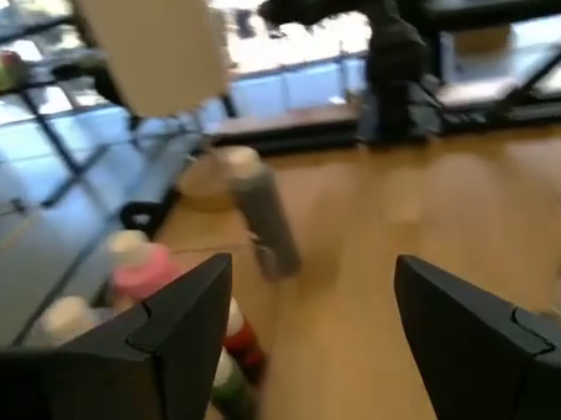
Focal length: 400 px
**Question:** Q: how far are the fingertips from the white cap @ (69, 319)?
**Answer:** ~237 millimeters.

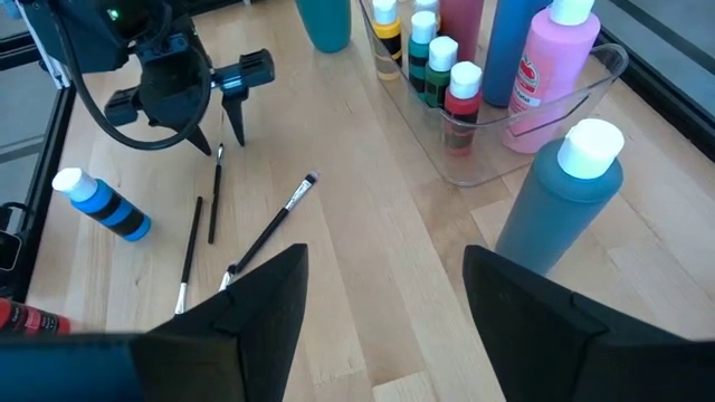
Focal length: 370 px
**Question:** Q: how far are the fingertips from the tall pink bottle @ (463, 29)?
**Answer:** ~391 millimeters.

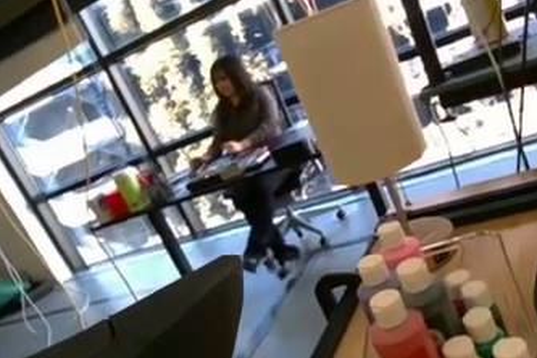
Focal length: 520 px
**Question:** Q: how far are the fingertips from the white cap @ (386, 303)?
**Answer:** ~340 millimeters.

